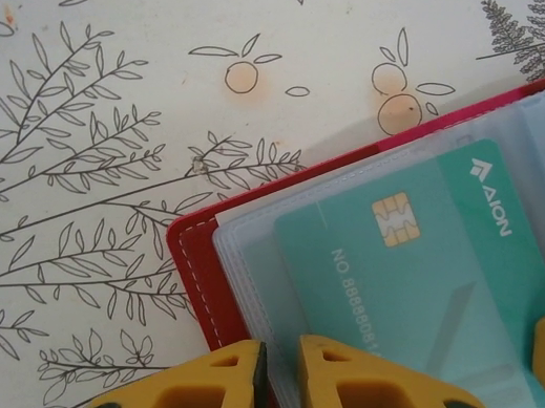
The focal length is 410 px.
Given 200mm, is the surface at (185, 109) nearer the camera than that? Answer: Yes.
I'd like the distance from the camera to the surface at (114, 152). Answer: Looks like 99mm.
What's the camera's distance to the surface at (337, 231)? Answer: Close to 94mm.
what is distance of the surface at (285, 183) to the camera Answer: The depth is 105mm.
What distance separates the surface at (37, 180) from the camera? Answer: Looks like 96mm.
the camera and the surface at (489, 267) less than 40mm apart? Answer: No.
What's the depth of the surface at (91, 211) in this frame? Answer: Close to 99mm.
